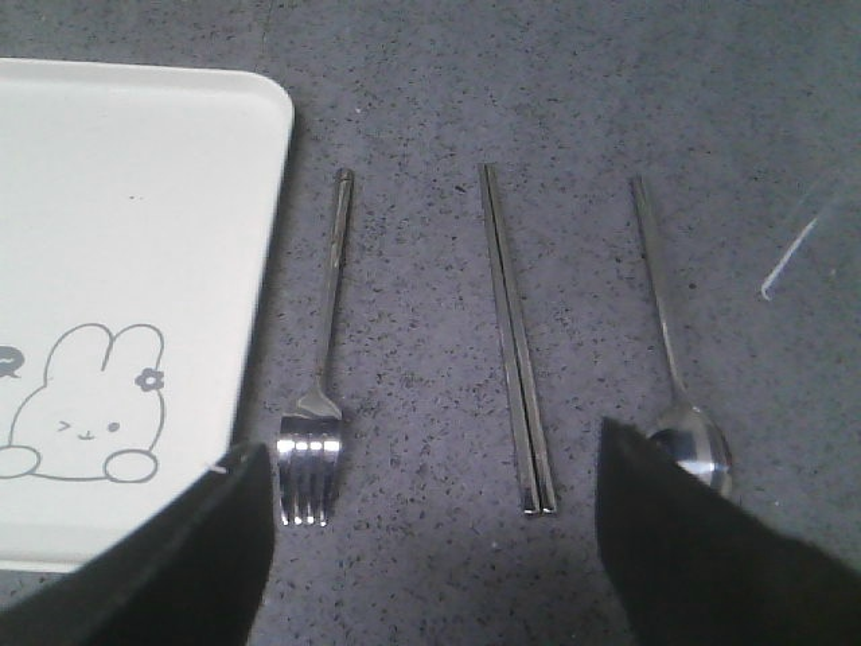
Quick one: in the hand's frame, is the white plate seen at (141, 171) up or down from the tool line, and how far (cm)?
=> 1.5 cm up
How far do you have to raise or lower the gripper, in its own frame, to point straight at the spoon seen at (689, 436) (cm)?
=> 7.8 cm down
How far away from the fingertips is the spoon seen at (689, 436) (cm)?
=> 19.6 cm
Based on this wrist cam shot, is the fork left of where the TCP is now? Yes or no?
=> yes
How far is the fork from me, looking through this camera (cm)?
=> 27.0 cm
